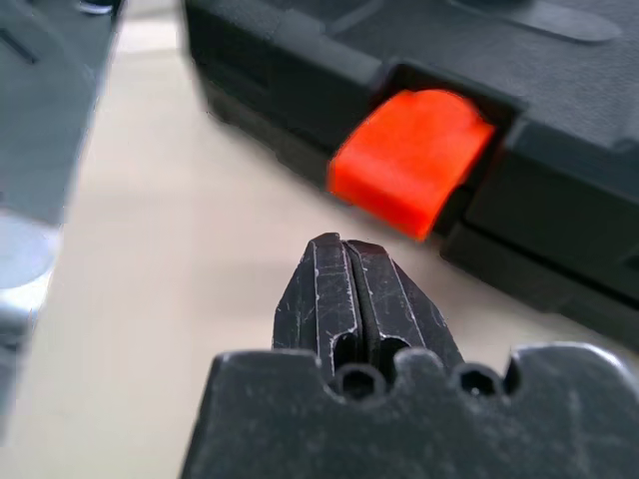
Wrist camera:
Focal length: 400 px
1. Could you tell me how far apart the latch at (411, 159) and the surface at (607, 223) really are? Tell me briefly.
Close to 5.5 centimeters.
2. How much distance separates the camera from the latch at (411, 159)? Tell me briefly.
Roughly 9.0 centimeters.
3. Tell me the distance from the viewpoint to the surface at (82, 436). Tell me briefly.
10.6 centimeters or so.
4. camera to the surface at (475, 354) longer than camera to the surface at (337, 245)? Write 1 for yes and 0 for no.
1
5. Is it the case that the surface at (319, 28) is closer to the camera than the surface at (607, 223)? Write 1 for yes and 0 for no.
0
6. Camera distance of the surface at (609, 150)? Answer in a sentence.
That's 9.6 centimeters.
